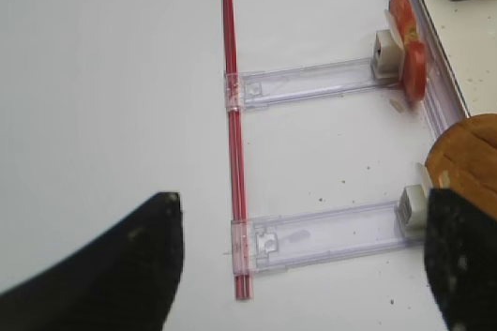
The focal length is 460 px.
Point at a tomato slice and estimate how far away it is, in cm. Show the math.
Location: (415, 67)
Edge pixels: (411, 101), (417, 40)
Apparent size = sqrt((417 - 411)^2 + (101 - 40)^2) = 61 px
Actual size: about 4.7 cm
Depth = focal length * actual size / apparent size = 460 * 4.7 / 61 = 35.4 cm
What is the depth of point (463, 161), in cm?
31.2
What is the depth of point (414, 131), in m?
0.38
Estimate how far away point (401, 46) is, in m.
0.36
